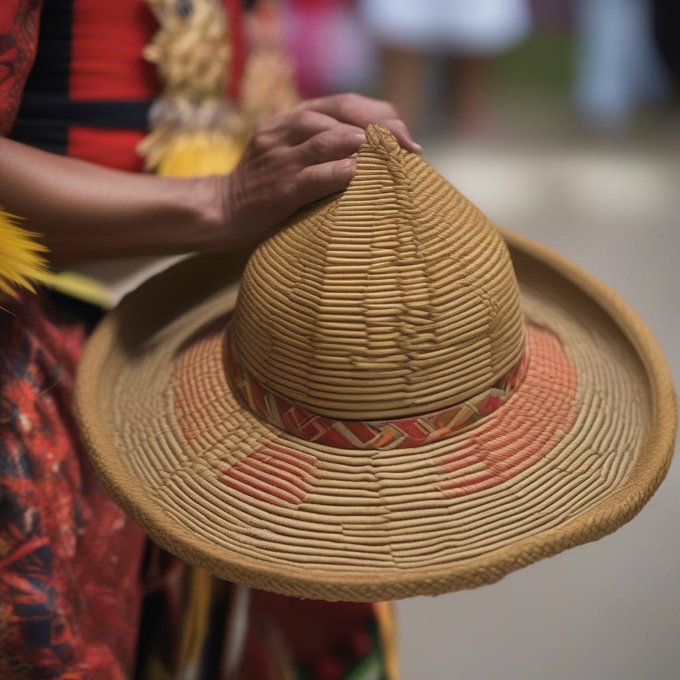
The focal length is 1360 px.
The distance separating the hat crown at (380, 296) and the straw hat at (379, 399) is roughly 7 cm.
Of the pair pixel (539, 262) and the red woven band, the one farther out is pixel (539, 262).
Straight-line distance, the red woven band at (367, 429) to pixel (330, 176): 17 cm.
